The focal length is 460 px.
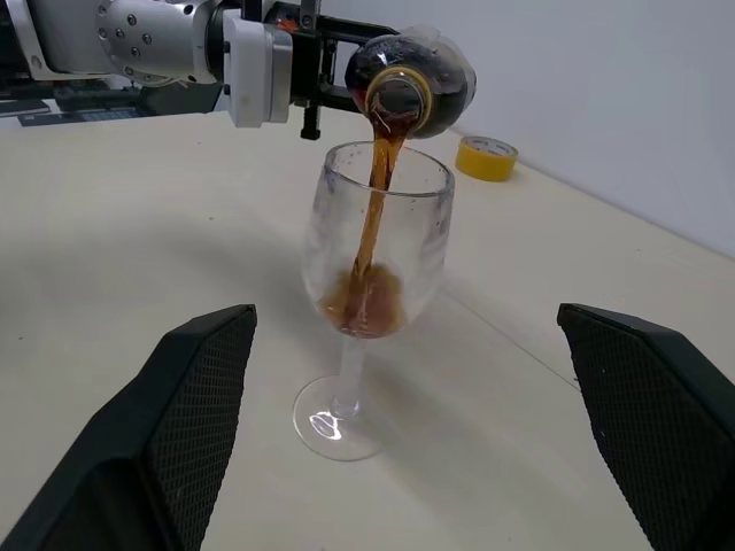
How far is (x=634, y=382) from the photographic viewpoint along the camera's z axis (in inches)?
2.97

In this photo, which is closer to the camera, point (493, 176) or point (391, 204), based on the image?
point (391, 204)

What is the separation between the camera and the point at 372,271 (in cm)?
20.3

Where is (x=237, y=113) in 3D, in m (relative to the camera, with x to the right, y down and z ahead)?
(-0.063, -0.082, 0.229)

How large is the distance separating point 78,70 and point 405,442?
310 millimetres

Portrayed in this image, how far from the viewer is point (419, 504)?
0.861 ft

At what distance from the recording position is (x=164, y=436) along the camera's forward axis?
60 millimetres

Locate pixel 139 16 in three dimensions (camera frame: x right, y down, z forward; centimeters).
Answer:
(-12.6, -14.8, 25.5)

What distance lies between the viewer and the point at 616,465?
80 millimetres

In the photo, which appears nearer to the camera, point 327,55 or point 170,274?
point 327,55

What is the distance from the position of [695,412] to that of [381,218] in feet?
0.456

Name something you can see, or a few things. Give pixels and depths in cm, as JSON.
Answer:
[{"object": "drink", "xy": [369, 301], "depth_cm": 21.3}]

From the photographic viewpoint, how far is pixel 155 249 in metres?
0.416

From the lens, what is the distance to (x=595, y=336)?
0.287 feet

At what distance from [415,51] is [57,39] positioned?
212 millimetres

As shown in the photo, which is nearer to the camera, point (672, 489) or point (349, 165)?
point (672, 489)

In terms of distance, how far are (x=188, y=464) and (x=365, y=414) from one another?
0.825ft

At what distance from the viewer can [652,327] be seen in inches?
3.07
